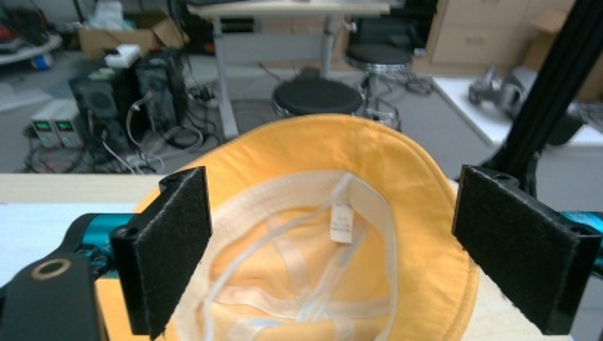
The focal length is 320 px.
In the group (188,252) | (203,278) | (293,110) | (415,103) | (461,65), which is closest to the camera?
(188,252)

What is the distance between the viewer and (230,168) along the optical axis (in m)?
0.26

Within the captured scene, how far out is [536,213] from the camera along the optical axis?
7.0 cm

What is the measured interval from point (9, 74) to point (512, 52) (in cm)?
351.2

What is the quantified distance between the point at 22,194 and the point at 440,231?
0.42m

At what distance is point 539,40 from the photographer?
2.24 metres

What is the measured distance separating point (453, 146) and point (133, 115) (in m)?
1.58

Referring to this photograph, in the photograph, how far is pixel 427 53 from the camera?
2.35 metres

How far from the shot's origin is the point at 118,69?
1.37 metres

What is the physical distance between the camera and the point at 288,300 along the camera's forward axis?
0.23 meters

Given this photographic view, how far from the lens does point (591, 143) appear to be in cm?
173.8

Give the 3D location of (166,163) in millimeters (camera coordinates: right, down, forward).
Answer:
(-624, -31, 1470)

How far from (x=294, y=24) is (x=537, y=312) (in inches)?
90.88

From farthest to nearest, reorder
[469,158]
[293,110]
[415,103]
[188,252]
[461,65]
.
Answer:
[461,65], [415,103], [469,158], [293,110], [188,252]

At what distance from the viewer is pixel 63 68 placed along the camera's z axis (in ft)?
7.23

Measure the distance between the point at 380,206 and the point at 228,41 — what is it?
1.64 meters

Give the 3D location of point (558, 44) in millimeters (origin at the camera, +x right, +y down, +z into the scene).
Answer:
(667, -327, 833)

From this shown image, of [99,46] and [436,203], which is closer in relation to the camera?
[436,203]

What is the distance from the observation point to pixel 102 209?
31.4 centimetres

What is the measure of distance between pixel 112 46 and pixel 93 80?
3.522ft

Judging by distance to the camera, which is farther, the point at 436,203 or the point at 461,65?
the point at 461,65

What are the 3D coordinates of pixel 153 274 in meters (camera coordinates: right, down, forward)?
(-0.032, 0.023, 0.069)

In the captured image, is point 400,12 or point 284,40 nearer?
point 284,40
